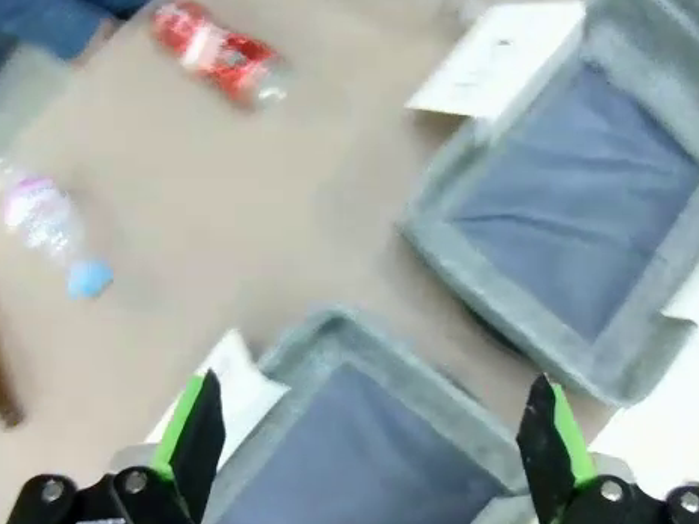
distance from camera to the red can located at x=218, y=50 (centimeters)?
44.4 centimeters
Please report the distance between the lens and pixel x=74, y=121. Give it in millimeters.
492 millimeters
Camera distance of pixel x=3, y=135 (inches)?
65.0 inches
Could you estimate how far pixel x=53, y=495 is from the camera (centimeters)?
8.7 centimeters
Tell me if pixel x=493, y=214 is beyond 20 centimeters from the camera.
yes
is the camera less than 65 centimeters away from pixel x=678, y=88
yes
